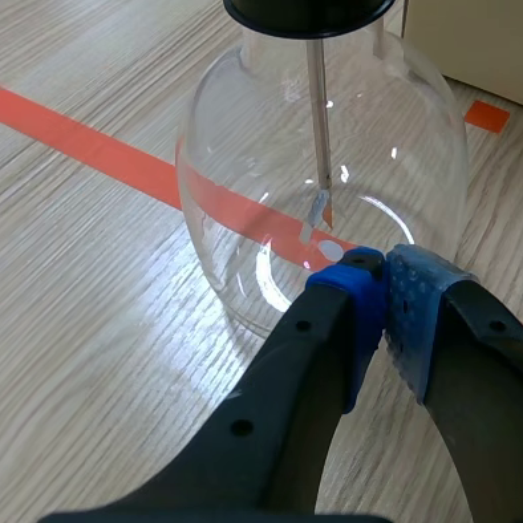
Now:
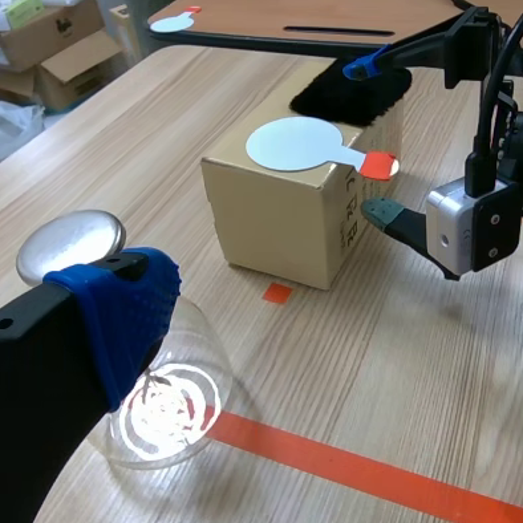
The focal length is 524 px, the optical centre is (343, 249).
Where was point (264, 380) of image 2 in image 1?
[482, 238]
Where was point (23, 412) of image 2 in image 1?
on the gripper
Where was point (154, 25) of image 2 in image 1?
out of view
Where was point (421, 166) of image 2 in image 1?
out of view
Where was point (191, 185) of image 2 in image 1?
out of view
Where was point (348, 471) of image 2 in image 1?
out of view
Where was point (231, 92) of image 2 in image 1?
out of view
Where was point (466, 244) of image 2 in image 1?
out of view
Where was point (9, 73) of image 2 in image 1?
out of view
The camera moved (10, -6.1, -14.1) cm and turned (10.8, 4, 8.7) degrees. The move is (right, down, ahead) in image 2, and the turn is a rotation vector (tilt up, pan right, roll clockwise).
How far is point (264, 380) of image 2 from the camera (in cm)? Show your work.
In image 1: (482, 238)
Lens distortion: small
Corrected for the turn = (482, 238) rotated by (-10.8, -4, -8.7) degrees = (449, 318)
Shift in x = 449 - 264 = 185 px
Pixels from centre = 449 - 343 = 106 px
Depth = (focal length * move right - pixels from centre * move ahead) / shift = (524 * 10 - 106 * (-14.1)) / 185 = (5240 - (-1494.6)) / 185 = 6734.6 / 185 = 36.4 cm
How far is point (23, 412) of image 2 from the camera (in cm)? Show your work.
In image 1: it moves with the camera, so can't triangulate
Depth by eye: about 7.4 cm
